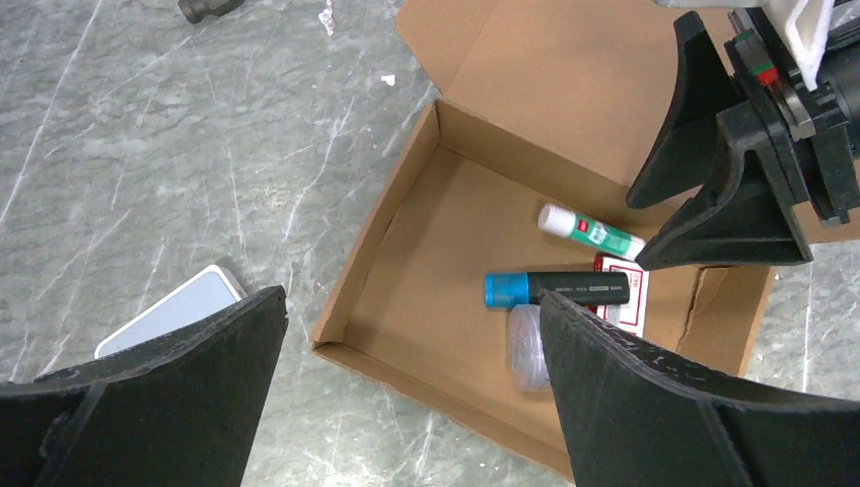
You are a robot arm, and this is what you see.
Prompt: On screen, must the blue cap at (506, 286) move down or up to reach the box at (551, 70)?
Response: up

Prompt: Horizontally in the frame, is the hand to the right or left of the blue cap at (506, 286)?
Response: left

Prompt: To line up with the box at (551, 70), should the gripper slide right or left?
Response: right

